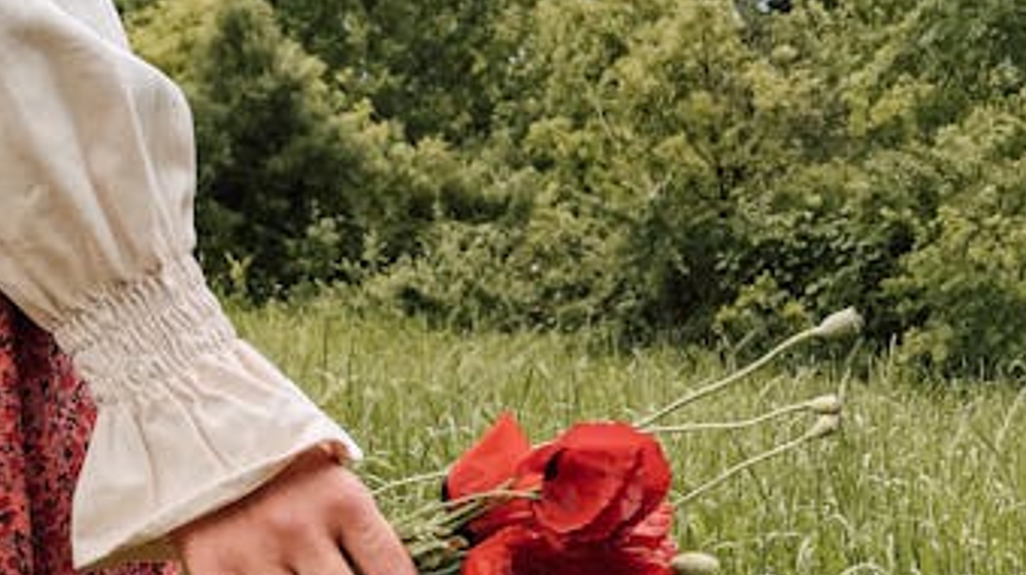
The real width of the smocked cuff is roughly 0.12 metres.
